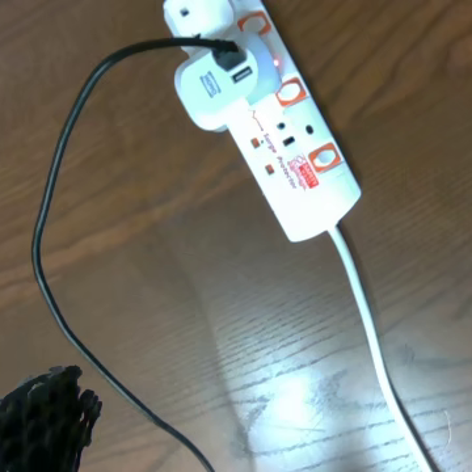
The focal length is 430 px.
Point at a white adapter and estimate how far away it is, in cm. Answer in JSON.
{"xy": [243, 92], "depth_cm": 28.3}
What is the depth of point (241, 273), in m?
0.359
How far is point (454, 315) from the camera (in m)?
0.347
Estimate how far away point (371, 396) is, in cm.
36.3
